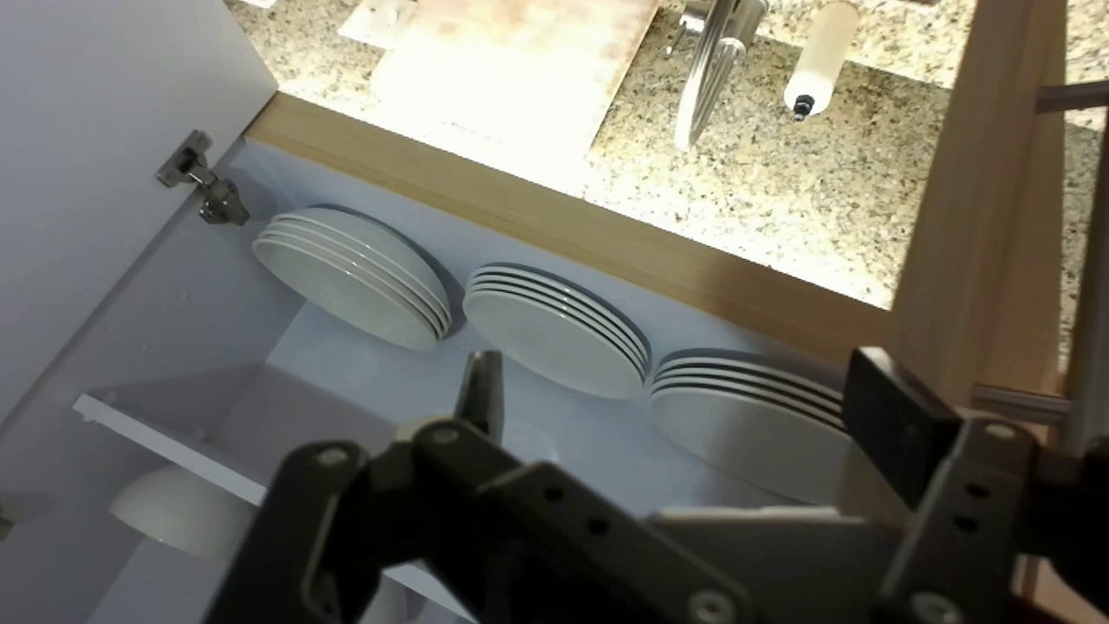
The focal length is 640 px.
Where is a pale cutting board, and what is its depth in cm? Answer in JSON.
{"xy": [502, 70], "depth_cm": 98.7}
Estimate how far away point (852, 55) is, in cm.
101.2
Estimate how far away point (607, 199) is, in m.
0.943
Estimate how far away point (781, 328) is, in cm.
55.0
